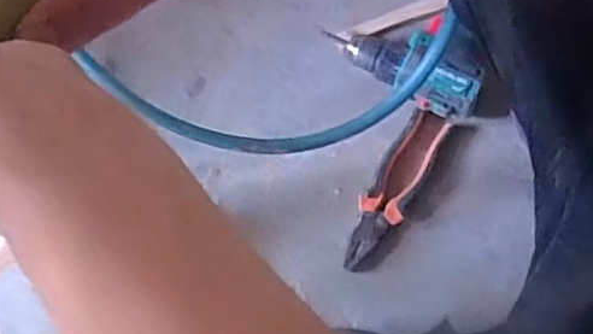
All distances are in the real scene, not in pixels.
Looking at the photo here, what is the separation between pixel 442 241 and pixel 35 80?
61.6cm

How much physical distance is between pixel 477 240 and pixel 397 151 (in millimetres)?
128

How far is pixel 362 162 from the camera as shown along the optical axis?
0.817 m

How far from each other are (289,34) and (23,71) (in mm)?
643

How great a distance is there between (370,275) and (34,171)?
609mm

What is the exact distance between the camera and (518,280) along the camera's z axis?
783 mm

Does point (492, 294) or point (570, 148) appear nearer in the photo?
point (570, 148)

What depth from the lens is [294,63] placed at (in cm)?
85.4

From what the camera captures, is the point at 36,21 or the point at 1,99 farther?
the point at 36,21

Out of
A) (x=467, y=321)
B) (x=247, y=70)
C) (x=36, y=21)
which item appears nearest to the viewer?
(x=36, y=21)

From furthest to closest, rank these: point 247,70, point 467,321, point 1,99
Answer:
point 247,70, point 467,321, point 1,99

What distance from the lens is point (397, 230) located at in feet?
2.605

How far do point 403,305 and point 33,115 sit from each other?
0.617 metres

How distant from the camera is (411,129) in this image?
0.811 m

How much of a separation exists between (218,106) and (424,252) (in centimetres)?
28.7

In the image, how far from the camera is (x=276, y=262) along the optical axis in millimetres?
809

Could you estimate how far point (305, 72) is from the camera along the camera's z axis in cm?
84.9

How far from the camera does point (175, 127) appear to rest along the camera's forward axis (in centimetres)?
58.7

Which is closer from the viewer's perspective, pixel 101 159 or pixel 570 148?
pixel 101 159

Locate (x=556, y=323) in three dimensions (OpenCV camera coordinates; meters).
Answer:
(0.157, 0.095, 0.450)

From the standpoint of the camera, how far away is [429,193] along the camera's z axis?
2.637 ft

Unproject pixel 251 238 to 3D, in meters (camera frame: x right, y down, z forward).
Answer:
(-0.050, 0.078, 0.809)

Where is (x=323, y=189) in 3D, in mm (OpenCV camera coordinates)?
(30, 25, 820)
